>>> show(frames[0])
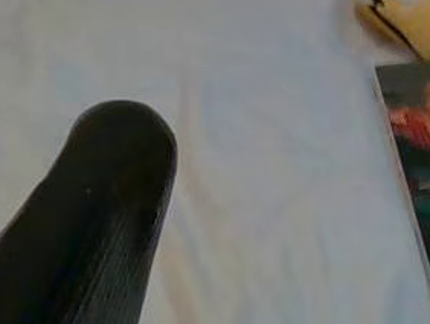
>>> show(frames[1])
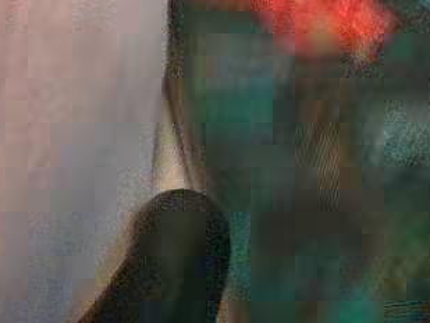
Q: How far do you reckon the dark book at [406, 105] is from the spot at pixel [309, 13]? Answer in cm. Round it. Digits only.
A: 4
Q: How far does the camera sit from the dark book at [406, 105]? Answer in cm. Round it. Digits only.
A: 14
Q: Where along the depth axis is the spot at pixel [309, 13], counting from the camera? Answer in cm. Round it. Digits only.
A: 16
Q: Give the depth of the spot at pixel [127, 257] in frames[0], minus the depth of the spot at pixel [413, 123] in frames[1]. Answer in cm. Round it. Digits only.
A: -5
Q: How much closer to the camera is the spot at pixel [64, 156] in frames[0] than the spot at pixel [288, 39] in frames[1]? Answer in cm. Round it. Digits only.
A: 6
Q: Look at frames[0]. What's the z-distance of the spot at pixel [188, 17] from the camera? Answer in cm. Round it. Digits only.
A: 46
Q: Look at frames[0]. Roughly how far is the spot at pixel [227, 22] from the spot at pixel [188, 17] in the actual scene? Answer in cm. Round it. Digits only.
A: 3
